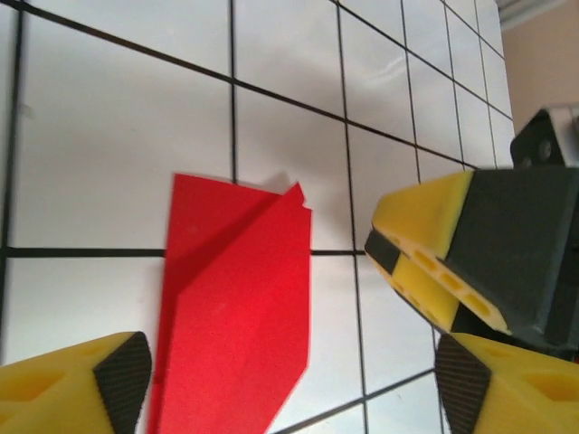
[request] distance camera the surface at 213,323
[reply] 17.7 cm.
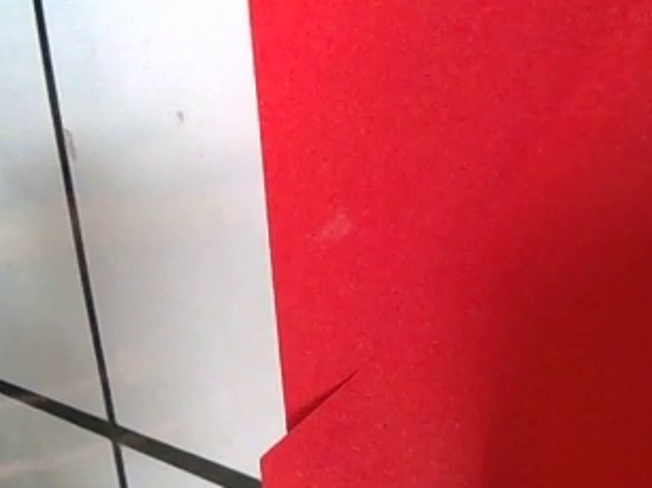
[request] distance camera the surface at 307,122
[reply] 10.1 cm.
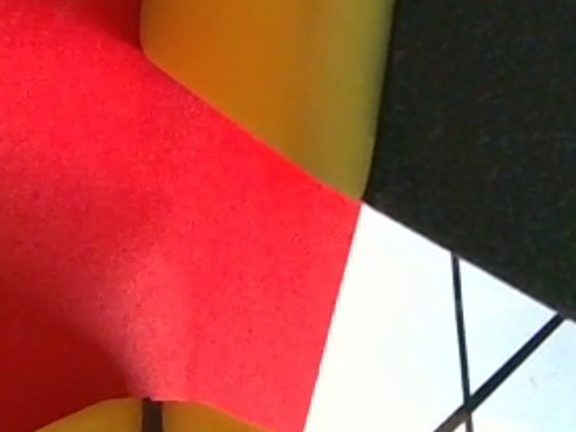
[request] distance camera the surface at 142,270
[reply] 10.4 cm.
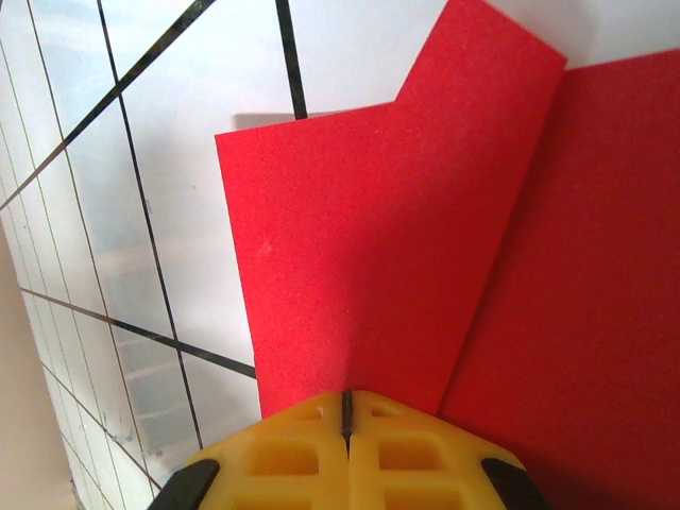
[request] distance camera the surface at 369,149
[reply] 7.4 cm.
